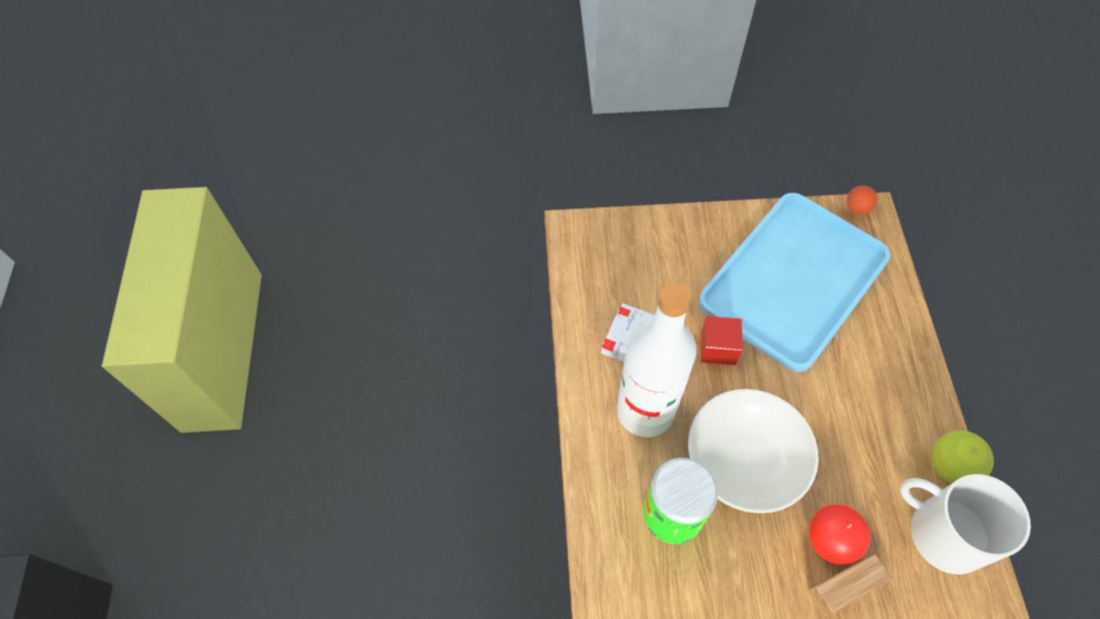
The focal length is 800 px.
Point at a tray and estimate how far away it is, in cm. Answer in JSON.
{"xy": [795, 280], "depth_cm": 114.1}
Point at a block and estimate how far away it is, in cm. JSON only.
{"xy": [721, 340], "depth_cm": 104.7}
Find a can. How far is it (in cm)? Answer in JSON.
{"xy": [680, 500], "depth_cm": 88.3}
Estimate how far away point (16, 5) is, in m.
2.795
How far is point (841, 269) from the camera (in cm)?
114.9
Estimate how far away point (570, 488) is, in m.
1.002
